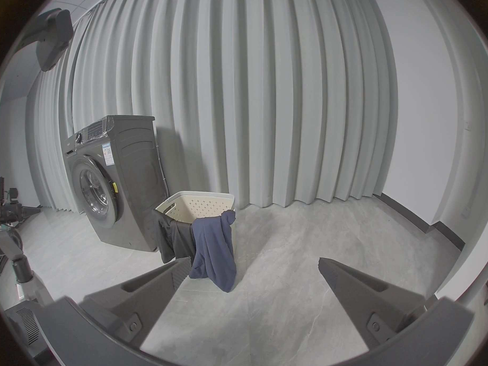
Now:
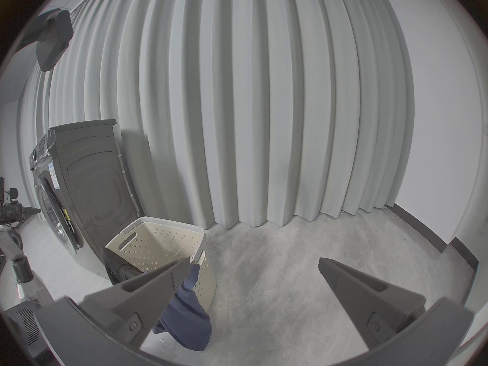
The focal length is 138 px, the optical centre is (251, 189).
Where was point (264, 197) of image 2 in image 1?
[271, 182]
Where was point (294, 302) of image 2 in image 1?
[296, 256]
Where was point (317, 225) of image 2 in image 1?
[313, 207]
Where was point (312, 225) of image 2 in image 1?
[309, 207]
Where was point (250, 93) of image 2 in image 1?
[262, 103]
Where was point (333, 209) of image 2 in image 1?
[327, 195]
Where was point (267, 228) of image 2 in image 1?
[272, 209]
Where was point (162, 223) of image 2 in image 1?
[198, 194]
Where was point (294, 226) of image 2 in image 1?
[294, 207]
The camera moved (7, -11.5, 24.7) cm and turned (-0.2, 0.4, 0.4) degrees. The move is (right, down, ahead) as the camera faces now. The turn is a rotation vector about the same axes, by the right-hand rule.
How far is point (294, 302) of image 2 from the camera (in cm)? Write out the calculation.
Match in image 1: (296, 256)
Lens distortion: too large to triangulate
Estimated depth ≈ 49.3 cm
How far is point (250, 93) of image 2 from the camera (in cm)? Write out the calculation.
Match in image 1: (262, 103)
Lens distortion: too large to triangulate
Estimated depth ≈ 62.5 cm
